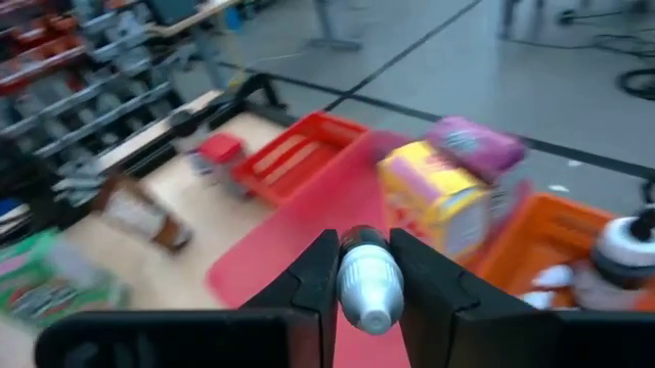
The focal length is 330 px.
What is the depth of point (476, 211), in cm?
22.5
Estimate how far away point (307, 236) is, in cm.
38.5
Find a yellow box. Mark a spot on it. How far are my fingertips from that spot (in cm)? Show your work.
Where the fingertips would meet: pixel (361, 243), depth ≈ 10.9 cm
Yellow box: pixel (435, 195), depth ≈ 21.6 cm
Ahead = object depth - fingertip depth = 21.6 - 10.9 = 10.7 cm
Right of the fingertips ≈ 5.9 cm
Down from the fingertips ≈ -1.3 cm
Straight-line distance = √(ahead² + right² + down²) = √(10.7² + 5.9² + (-1.3)²) = 12.3 cm
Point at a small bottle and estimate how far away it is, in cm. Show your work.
Position in the image: (124, 202)
Edges: (102, 187), (187, 244)
Span in the image = √((187 - 102)² + (244 - 187)²) = 102 px
True span ≈ 12.0 cm
Depth = focal length · true span / span in the image = 330 · 12.0 / 102 = 38.8 cm
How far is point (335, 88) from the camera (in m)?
2.495
